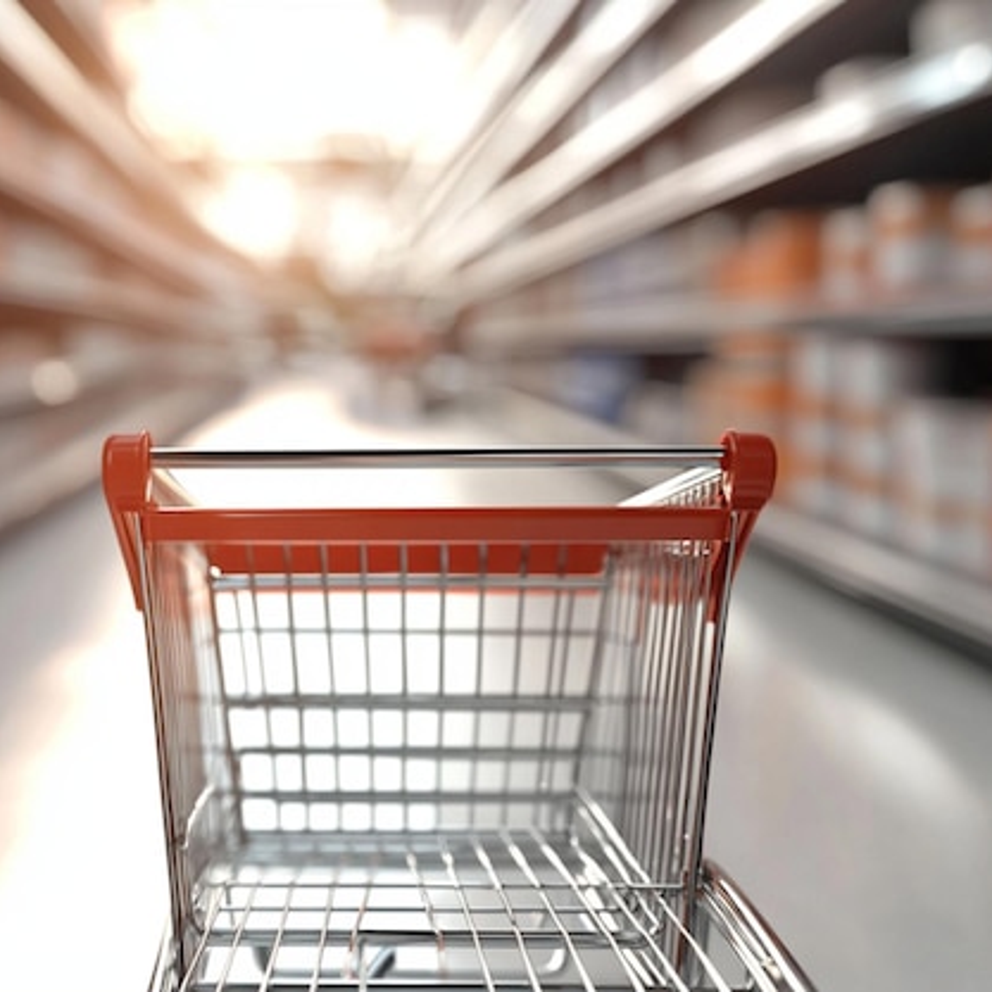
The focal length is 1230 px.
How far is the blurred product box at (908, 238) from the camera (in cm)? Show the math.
Edges: (908, 181), (908, 293)
Real span ~ 24.9 cm
Apparent span = 293 - 181 = 112 px
Depth = focal length * real span / apparent span = 1230 * 24.9 / 112 = 273.5 cm
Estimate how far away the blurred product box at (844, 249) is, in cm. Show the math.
Edges: (844, 207), (844, 303)
Real span ~ 24.4 cm
Apparent span = 303 - 207 = 96 px
Depth = focal length * real span / apparent span = 1230 * 24.4 / 96 = 312.6 cm
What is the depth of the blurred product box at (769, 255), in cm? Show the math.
Edges: (732, 257), (819, 257)
Real span ~ 25.4 cm
Apparent span = 819 - 732 = 87 px
Depth = focal length * real span / apparent span = 1230 * 25.4 / 87 = 359.1 cm
